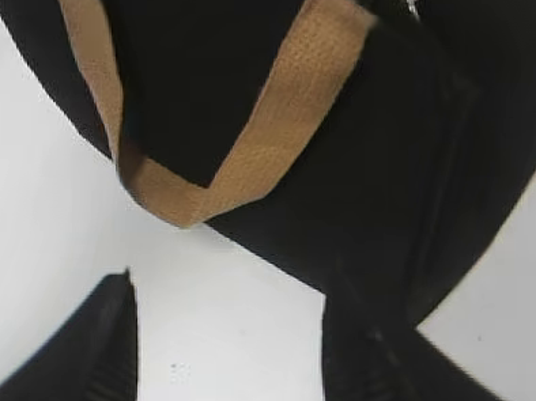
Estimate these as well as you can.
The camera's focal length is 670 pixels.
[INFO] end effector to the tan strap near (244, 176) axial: 18cm
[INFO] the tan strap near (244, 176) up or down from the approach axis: down
